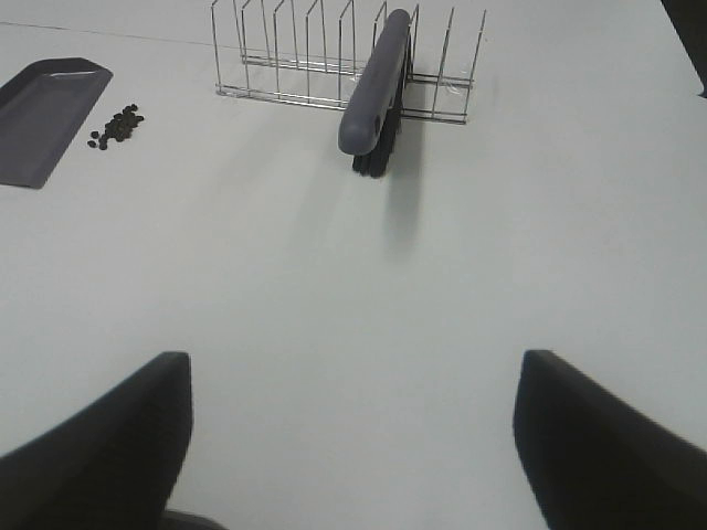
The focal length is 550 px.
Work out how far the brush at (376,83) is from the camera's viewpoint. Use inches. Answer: approximately 18.1 inches
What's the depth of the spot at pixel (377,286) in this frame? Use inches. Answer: approximately 18.2 inches
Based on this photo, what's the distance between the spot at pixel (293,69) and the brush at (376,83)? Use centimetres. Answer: approximately 27.6 centimetres
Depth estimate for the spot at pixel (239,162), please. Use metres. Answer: approximately 0.572 metres
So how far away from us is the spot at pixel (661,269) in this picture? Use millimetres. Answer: approximately 482 millimetres
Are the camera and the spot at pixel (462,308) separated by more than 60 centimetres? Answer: no
